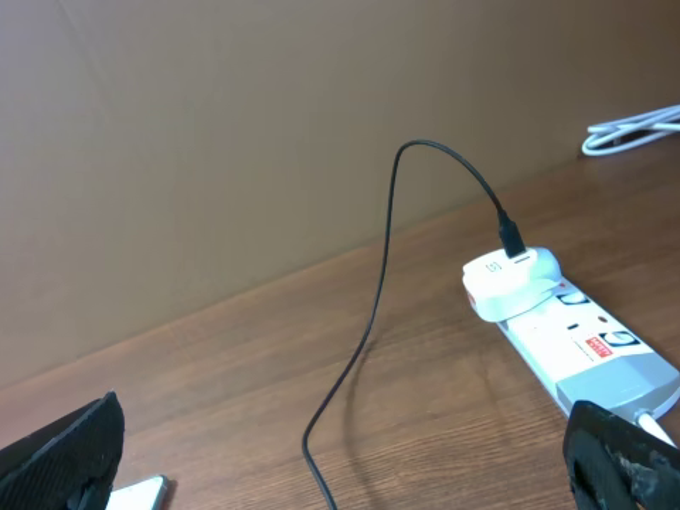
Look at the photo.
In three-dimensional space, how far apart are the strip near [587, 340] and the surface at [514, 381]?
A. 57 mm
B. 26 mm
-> A
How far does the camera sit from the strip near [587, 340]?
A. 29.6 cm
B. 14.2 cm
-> A
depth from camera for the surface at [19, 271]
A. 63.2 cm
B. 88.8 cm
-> A
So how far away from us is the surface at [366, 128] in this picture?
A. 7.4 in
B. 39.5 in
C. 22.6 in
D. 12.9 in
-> C
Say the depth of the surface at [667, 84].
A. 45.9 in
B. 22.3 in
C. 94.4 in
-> B
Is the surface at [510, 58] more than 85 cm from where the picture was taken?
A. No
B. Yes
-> A
